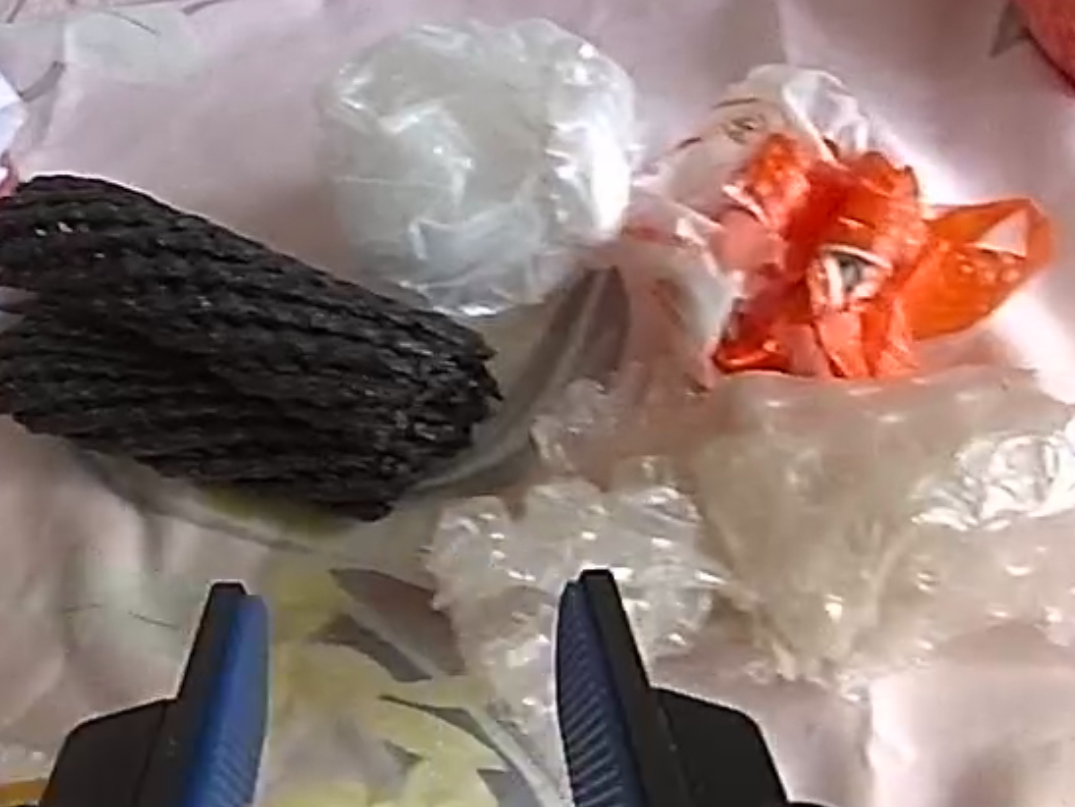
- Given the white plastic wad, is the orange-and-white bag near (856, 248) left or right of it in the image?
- Right.
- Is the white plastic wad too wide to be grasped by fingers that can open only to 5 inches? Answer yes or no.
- No.
